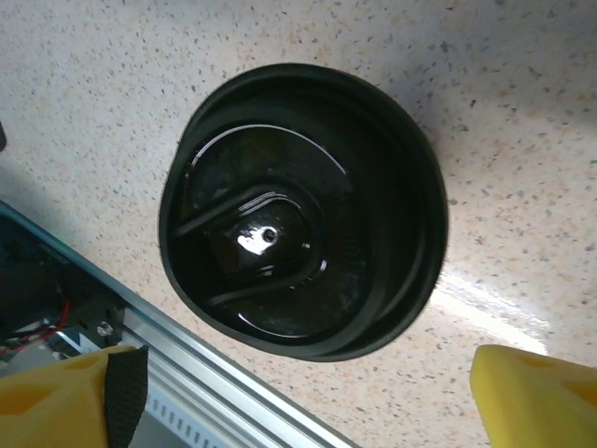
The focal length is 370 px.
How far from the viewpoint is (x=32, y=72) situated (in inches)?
12.30

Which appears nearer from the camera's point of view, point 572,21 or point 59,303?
point 572,21

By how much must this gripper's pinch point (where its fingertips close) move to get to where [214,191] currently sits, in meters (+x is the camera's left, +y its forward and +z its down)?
(0.028, 0.020, -0.046)

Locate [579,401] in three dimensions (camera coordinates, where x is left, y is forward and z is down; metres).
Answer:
(-0.048, 0.062, 0.030)

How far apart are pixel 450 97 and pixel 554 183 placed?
62mm

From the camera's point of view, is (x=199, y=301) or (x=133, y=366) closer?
(x=133, y=366)

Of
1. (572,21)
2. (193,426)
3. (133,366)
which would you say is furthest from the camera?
(193,426)

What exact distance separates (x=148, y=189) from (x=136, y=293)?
105 mm

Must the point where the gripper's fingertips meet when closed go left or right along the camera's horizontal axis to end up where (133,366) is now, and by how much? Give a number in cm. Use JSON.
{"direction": "left", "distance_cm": 4.2}

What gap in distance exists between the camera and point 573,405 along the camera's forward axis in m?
0.060

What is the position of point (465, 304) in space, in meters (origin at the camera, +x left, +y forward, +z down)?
(-0.091, 0.199, 0.042)

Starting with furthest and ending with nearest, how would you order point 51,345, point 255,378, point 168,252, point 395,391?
point 51,345
point 255,378
point 395,391
point 168,252

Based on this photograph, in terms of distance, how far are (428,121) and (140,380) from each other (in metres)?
0.166

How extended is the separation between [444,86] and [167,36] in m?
0.179

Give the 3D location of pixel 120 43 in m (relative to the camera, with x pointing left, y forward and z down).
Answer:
(0.128, 0.259, -0.132)

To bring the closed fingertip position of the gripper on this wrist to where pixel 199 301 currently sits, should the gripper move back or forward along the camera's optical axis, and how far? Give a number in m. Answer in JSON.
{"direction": "forward", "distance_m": 0.027}

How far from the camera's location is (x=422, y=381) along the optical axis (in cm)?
22.4

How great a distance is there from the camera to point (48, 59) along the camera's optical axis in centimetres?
29.8

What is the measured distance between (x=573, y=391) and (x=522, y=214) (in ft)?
0.419

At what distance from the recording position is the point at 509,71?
6.36 inches

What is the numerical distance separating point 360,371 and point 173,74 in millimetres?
237

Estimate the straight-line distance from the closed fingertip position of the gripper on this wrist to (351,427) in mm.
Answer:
203

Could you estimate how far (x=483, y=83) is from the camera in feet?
0.549

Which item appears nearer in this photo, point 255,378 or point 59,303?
point 255,378

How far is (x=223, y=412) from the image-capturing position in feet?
1.051

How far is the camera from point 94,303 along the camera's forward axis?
0.351 m

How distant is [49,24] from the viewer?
0.939 feet
